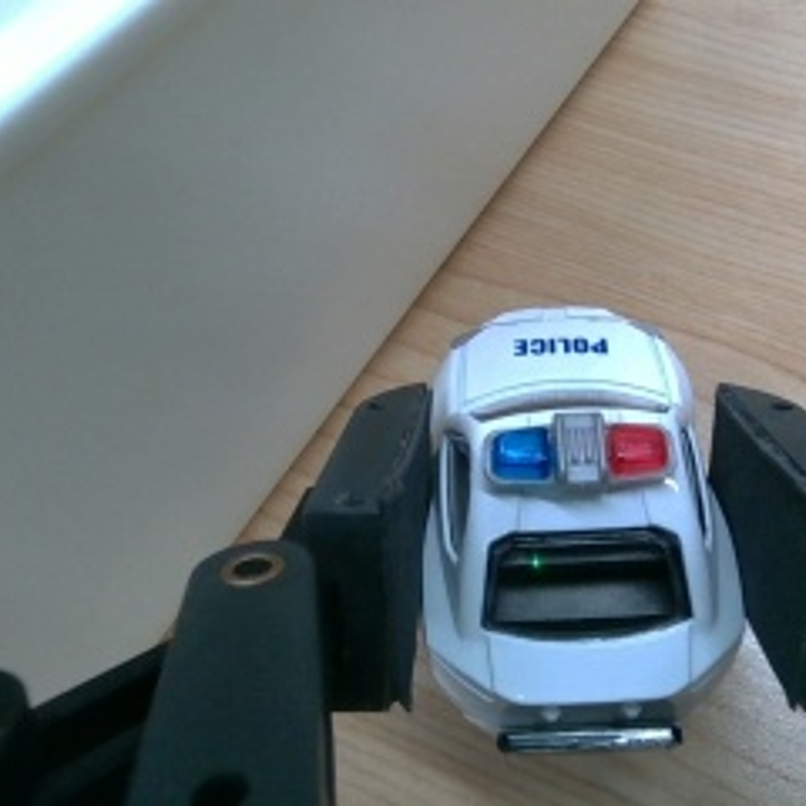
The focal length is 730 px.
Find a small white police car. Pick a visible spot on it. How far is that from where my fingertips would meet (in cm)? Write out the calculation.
Where the fingertips would meet: pixel (566, 458), depth ≈ 11.2 cm
Small white police car: pixel (582, 599), depth ≈ 7.6 cm
Forward = object depth - fingertip depth = 7.6 - 11.2 = -3.6 cm
Right of the fingertips ≈ -0.1 cm
Down from the fingertips ≈ 1.2 cm
Total distance = sqrt(forward^2 + right^2 + down^2) = sqrt((-3.6)^2 + (-0.1)^2 + 1.2^2) = 3.8 cm
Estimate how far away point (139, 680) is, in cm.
6.4
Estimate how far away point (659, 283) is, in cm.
15.9
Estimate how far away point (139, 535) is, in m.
0.113
